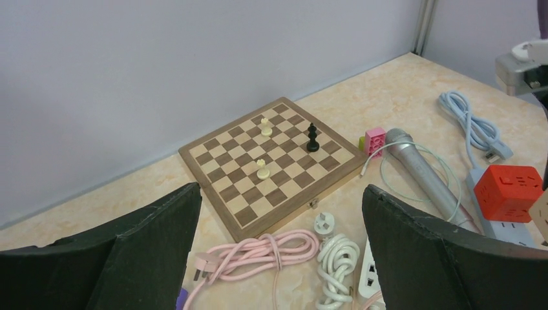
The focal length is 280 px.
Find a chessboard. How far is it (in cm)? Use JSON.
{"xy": [257, 203], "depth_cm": 48.5}
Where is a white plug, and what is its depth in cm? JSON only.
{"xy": [324, 222], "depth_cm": 42.1}
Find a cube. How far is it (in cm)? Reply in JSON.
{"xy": [508, 186], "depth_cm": 37.6}
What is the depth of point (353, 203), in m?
0.491
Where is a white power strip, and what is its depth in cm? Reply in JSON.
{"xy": [506, 232], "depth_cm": 39.3}
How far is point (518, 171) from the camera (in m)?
0.391
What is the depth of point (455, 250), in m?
0.068
